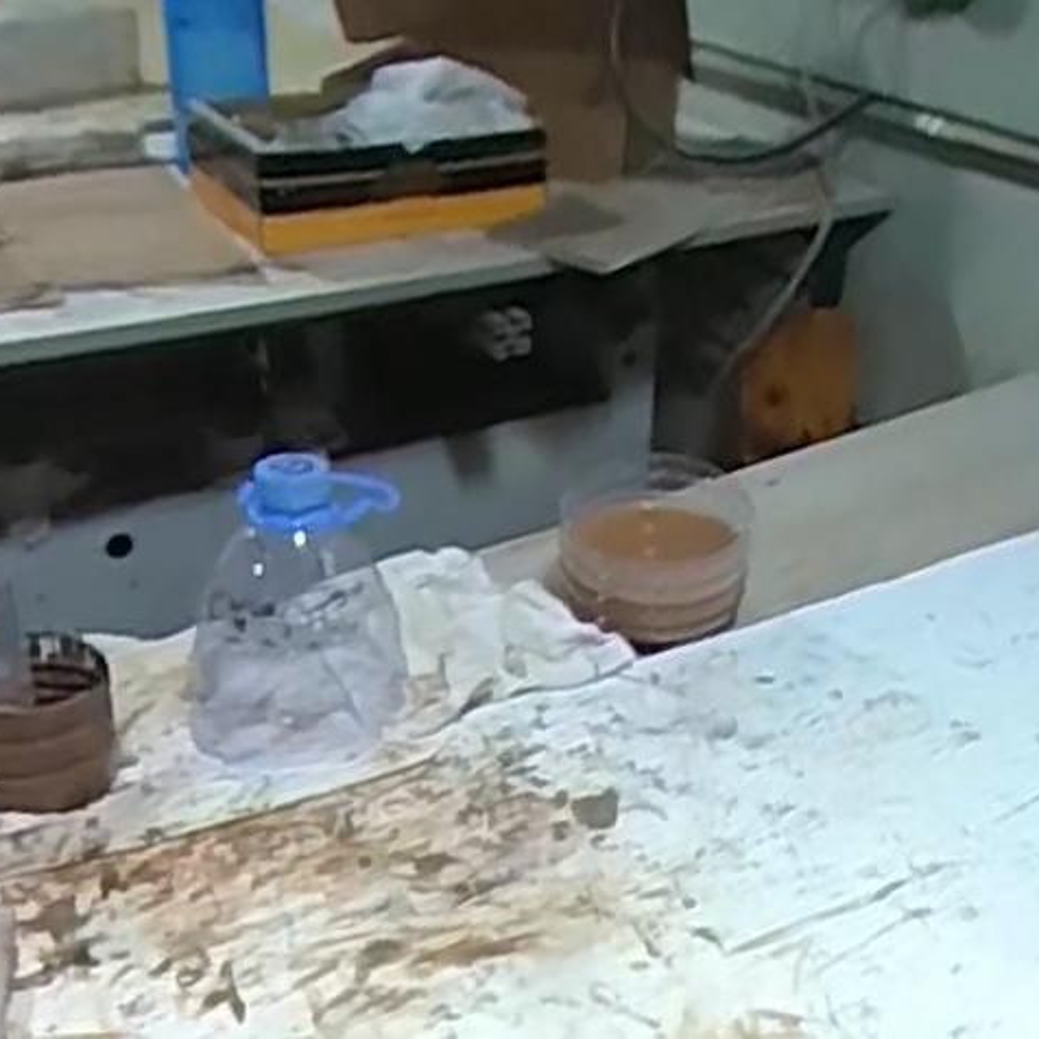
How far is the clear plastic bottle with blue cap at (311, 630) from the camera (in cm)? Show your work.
Endpoints: (297, 451), (297, 768)
Real size ≈ 14.2 cm
Size in the image = 768 − 451 = 317 px
Focal length ≈ 1470 px
Depth = focal length × real size / size in the image = 1470 × 14.2 / 317 = 65.8 cm
